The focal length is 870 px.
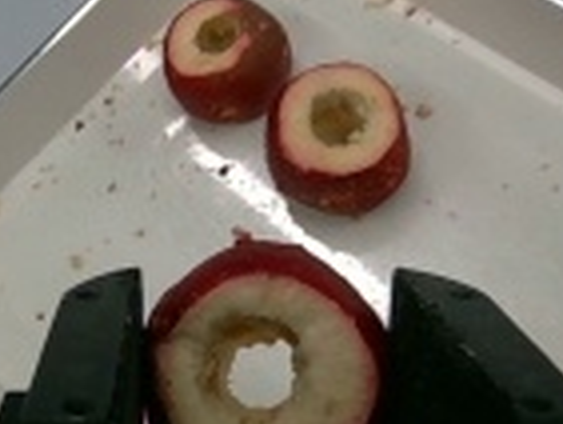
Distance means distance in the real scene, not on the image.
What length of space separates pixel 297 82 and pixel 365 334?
0.11 metres

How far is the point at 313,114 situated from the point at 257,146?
0.078ft

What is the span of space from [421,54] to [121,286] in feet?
0.42

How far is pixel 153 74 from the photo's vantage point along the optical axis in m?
0.22

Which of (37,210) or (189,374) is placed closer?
(189,374)

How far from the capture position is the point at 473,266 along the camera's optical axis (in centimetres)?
17.9

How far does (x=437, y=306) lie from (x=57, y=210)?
13.9 centimetres

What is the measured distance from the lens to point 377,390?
8.3 cm

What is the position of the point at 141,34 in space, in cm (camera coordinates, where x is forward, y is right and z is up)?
(22.5, -3.7, 4.6)

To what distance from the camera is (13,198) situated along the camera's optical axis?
0.705ft

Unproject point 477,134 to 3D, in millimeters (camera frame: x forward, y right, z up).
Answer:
(191, 41, 16)

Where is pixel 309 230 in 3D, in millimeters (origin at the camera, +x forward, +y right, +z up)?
(191, 6, -4)

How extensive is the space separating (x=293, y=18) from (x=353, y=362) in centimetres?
14.8

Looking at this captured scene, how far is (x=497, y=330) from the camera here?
8.5 cm

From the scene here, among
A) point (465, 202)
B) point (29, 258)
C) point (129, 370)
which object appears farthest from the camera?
point (29, 258)

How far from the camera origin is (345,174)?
0.17 meters

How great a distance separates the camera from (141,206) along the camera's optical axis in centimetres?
20.4

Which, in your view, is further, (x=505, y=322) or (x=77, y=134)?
(x=77, y=134)

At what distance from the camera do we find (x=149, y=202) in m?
0.20

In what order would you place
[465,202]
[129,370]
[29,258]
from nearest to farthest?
[129,370] → [465,202] → [29,258]

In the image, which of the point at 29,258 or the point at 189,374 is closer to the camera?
the point at 189,374

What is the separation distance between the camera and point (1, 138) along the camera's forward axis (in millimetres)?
213
